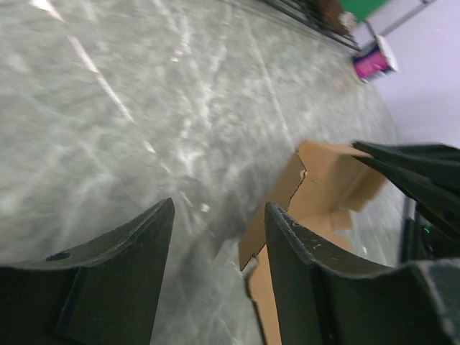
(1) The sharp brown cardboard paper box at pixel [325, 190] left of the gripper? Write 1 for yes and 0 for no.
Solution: 0
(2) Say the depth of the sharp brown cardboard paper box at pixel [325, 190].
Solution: 25cm.
